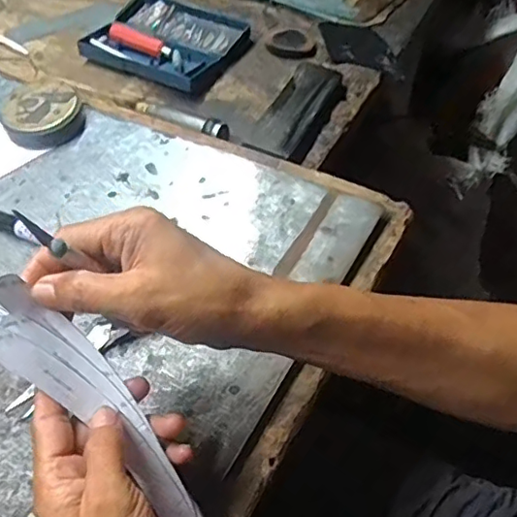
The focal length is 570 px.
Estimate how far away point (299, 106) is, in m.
0.591
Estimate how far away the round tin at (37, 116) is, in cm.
56.2
